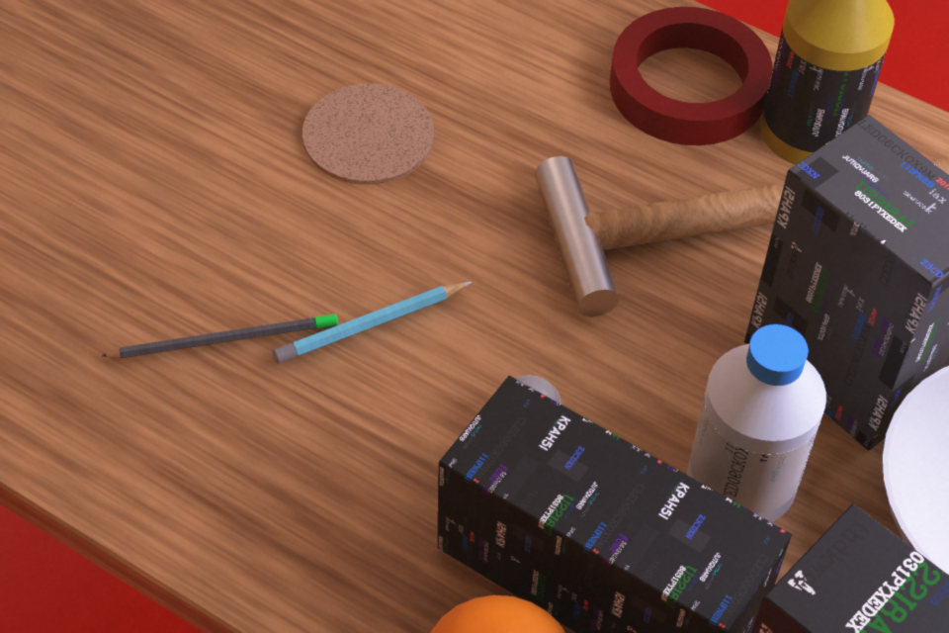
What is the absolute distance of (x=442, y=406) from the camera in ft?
3.358

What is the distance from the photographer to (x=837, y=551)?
2.462 ft

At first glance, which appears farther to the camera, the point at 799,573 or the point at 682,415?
the point at 682,415

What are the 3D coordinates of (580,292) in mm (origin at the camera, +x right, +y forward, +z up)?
(65, 1050, 15)

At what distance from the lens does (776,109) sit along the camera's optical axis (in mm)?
1126

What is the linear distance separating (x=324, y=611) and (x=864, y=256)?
1.140 feet

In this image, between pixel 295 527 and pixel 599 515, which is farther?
pixel 295 527

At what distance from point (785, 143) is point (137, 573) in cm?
50.0

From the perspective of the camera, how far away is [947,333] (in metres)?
0.961

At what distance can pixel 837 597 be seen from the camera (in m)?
0.737

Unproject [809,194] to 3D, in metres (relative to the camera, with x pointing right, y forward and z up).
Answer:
(0.179, 0.926, 0.065)

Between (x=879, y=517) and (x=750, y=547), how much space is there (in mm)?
150

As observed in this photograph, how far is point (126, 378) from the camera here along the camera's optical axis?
103.0 cm

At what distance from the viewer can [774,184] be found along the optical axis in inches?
43.45

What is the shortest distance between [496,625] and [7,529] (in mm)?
935

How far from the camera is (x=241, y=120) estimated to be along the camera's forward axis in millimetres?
1157

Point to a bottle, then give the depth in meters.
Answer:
[759, 421], 0.905 meters

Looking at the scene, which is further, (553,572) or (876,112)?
(876,112)
